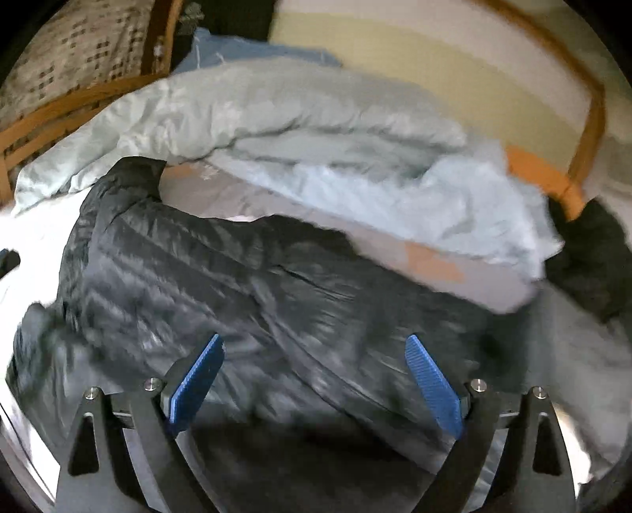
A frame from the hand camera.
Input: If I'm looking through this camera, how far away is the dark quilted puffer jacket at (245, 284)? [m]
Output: approx. 0.240 m
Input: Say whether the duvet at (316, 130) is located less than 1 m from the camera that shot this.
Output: yes
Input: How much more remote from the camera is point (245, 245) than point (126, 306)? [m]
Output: approx. 0.104 m
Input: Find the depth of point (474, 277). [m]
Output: approx. 0.393 m
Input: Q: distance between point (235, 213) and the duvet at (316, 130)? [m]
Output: approx. 0.282 m
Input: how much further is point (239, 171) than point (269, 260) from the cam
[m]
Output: approx. 0.210 m
